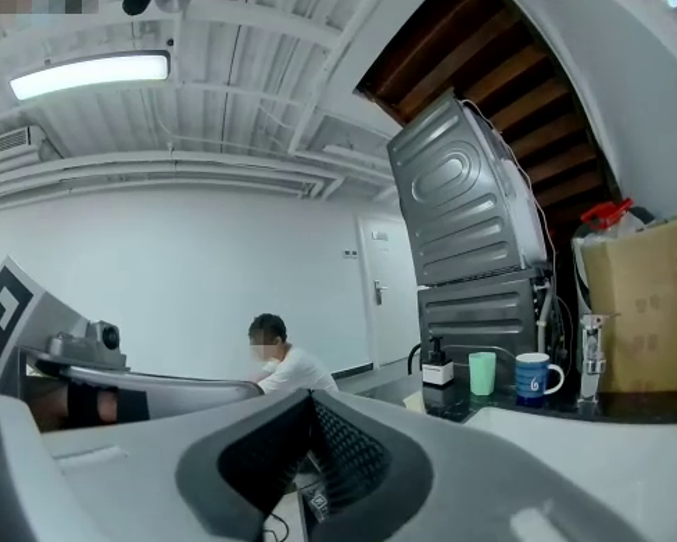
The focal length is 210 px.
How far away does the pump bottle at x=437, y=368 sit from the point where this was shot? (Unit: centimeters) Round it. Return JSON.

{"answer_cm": 51}

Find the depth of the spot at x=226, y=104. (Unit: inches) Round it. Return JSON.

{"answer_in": 55}

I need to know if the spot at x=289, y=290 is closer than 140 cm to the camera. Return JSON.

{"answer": false}

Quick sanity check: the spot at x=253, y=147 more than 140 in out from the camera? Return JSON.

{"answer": false}

